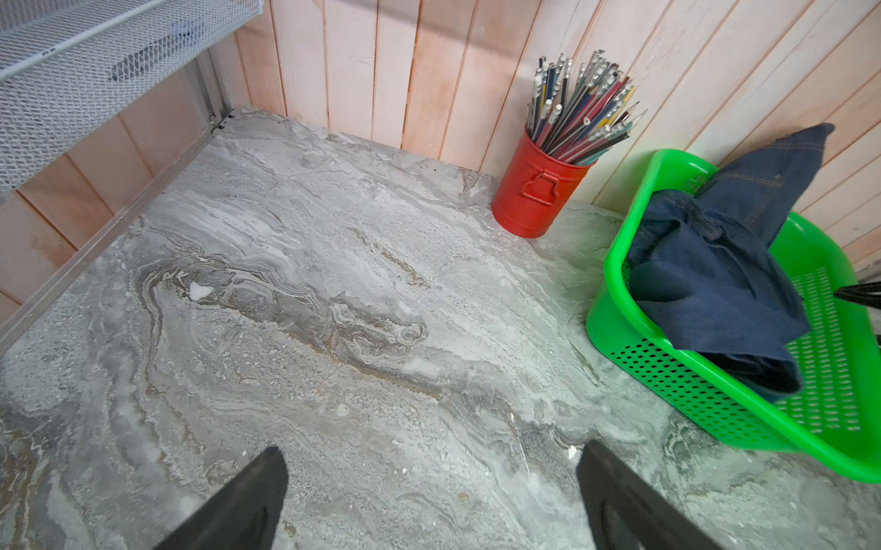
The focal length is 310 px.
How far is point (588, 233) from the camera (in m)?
0.474
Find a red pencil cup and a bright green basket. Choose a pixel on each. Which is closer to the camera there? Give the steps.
Red pencil cup: at (539, 182), depth ≈ 37.0 cm
Bright green basket: at (748, 428), depth ≈ 29.1 cm
Comparison: 29.1 < 37.0
Closer to the camera: bright green basket
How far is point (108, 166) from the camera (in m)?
0.357
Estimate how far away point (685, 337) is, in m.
0.259
